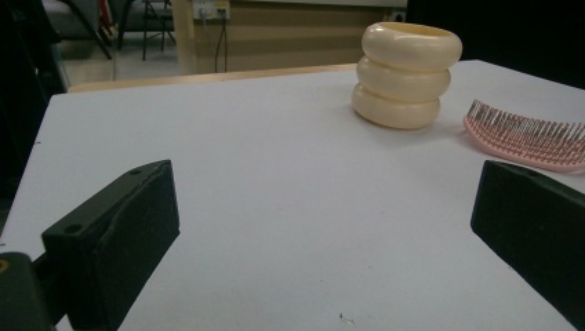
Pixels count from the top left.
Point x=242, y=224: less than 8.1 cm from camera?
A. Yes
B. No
B. No

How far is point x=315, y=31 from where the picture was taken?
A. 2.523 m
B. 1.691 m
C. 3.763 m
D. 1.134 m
B. 1.691 m

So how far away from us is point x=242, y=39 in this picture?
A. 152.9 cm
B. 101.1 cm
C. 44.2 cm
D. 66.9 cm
A. 152.9 cm

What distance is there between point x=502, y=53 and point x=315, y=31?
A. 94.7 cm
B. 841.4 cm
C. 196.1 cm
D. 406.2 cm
A. 94.7 cm

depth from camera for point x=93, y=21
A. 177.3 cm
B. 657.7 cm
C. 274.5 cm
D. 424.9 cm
C. 274.5 cm

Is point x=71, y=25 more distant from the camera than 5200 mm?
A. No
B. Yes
A. No

